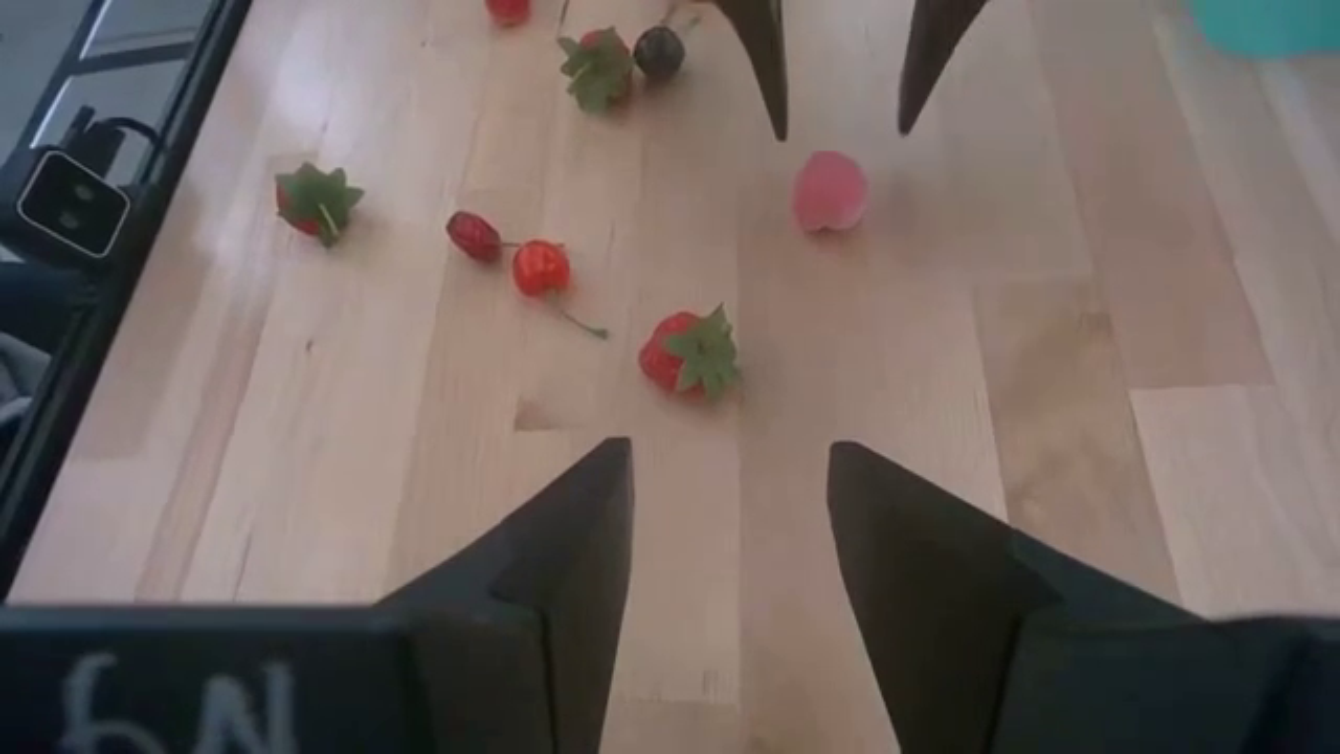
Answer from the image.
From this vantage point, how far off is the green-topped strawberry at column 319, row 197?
~32.9 cm
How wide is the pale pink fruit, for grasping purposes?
~2.9 cm
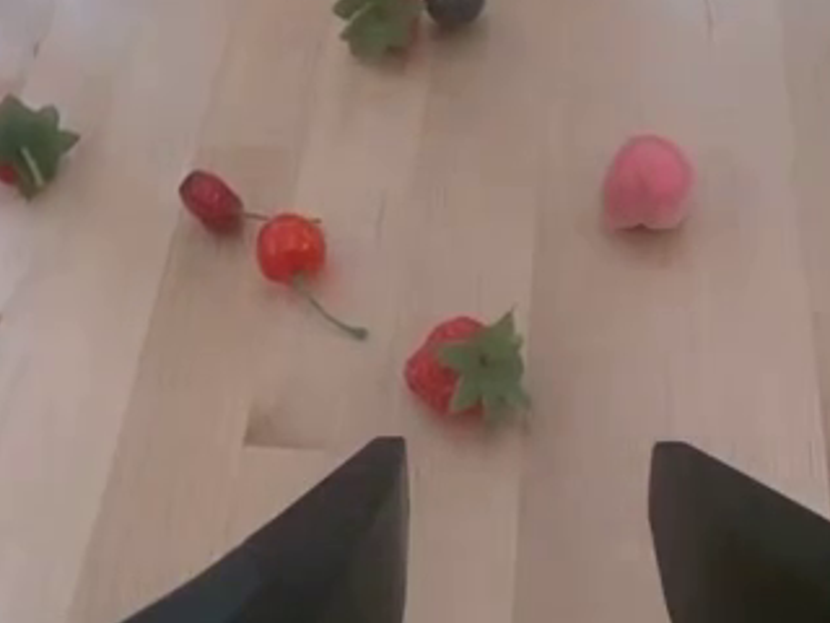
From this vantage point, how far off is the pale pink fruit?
~28.2 cm
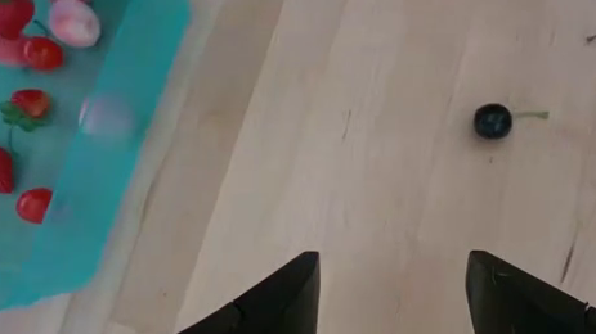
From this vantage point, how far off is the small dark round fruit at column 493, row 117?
~27.5 cm
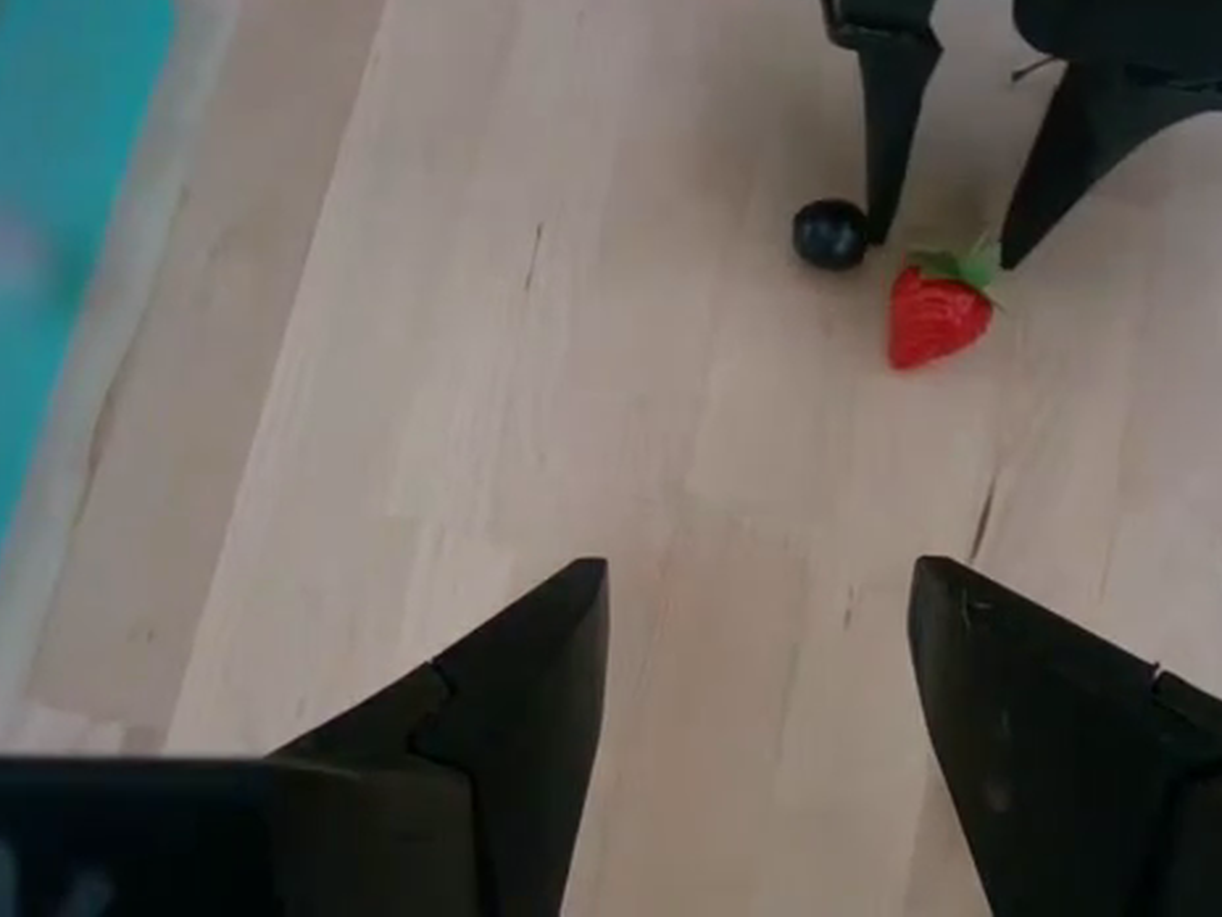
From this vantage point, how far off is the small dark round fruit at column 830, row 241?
~27.6 cm
